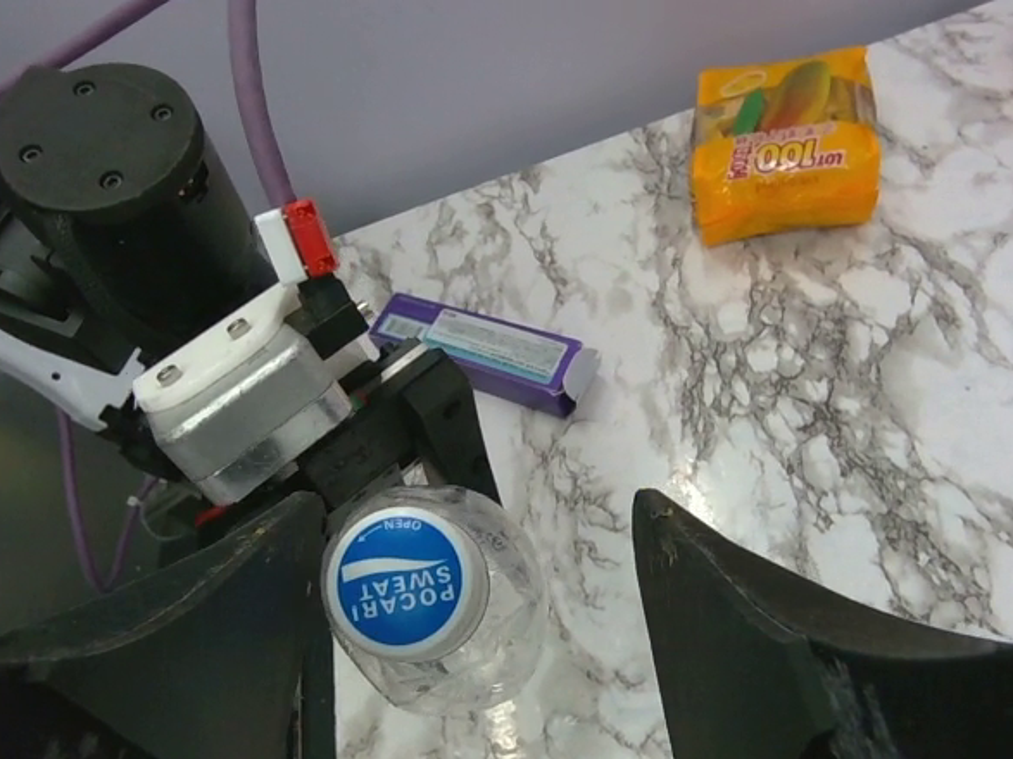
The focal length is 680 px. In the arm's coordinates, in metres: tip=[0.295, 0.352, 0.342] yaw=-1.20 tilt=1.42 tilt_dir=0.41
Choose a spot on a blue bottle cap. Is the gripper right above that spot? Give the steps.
Blue bottle cap: pixel (404, 577)
Spot straight below the gripper: (633, 708)
Gap right in the picture ≈ -0.010 m
Gap up in the picture ≈ -0.020 m (measured parallel to the ground, though from here the point appears above the landing spot)
Picture right, in the arm's axes = (cos(yaw), sin(yaw)) = (cos(-1.20), sin(-1.20)) = (0.362, -0.932)
Picture up, in the arm's axes = (-sin(yaw), cos(yaw)) = (0.932, 0.362)
Move = gap right * picture right + gap up * picture up = -0.010 * (0.362, -0.932) + (-0.020) * (0.932, 0.362) = (-0.022, 0.002) m
New position = tip + move = (0.295, 0.352) + (-0.022, 0.002) = (0.273, 0.354) m
Length of the move = sqrt((-0.022)^2 + 0.002^2) = 0.022 m
Lined up (within 0.02 m)? 0.022 >= 0.02, so no
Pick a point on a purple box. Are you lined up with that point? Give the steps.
Purple box: pixel (539, 370)
Spot straight below the gripper: (633, 708)
Gap right in the picture ≈ -0.041 m
Gap up in the picture ≈ 0.232 m
Picture right, in the arm's axes = (cos(yaw), sin(yaw)) = (cos(-1.20), sin(-1.20)) = (0.362, -0.932)
Picture up, in the arm's axes = (-sin(yaw), cos(yaw)) = (0.932, 0.362)
Move = gap right * picture right + gap up * picture up = -0.041 * (0.362, -0.932) + 0.232 * (0.932, 0.362) = (0.201, 0.122) m
New position = tip + move = (0.295, 0.352) + (0.201, 0.122) = (0.496, 0.474) m
Length of the move = sqrt(0.201^2 + 0.122^2) = 0.235 m
Lined up (within 0.02 m)? 0.235 >= 0.02, so no
